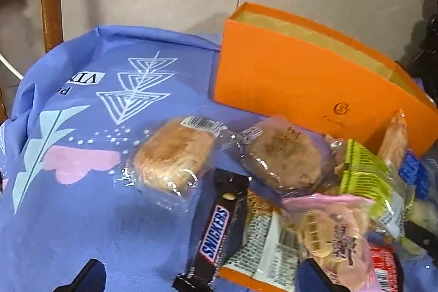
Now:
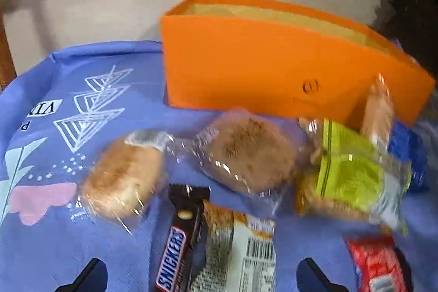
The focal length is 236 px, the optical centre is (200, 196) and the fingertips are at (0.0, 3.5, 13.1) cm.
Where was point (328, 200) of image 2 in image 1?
[345, 206]
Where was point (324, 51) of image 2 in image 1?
[357, 80]
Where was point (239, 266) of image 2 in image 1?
[271, 250]
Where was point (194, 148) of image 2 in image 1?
[239, 141]
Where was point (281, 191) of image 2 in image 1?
[307, 192]
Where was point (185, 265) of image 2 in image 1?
[226, 240]
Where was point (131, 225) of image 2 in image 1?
[183, 196]
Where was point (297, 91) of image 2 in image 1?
[329, 110]
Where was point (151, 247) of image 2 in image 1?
[193, 221]
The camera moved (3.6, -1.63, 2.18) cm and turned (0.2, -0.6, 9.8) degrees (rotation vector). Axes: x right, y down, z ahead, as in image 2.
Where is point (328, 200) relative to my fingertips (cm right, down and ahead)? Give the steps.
Same point in image 1: (345, 206)
Lens distortion: too large to triangulate
Depth ≈ 16.7 cm
Right of the camera ≈ 10.1 cm
Down from the camera ≈ 0.3 cm
Offset = (right, down, depth) - fingertips = (10.1, 0.3, 16.7) - (0.0, 3.5, 13.1) = (10.1, -3.2, 3.6) cm
Between the fingers? no
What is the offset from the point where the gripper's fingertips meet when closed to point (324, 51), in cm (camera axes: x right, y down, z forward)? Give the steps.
Same point in image 1: (357, 80)
Lens distortion: too large to triangulate
Depth ≈ 17.5 cm
Right of the camera ≈ 12.1 cm
Down from the camera ≈ -14.2 cm
Offset = (right, down, depth) - fingertips = (12.1, -14.2, 17.5) - (0.0, 3.5, 13.1) = (12.1, -17.7, 4.4) cm
Between the fingers? no
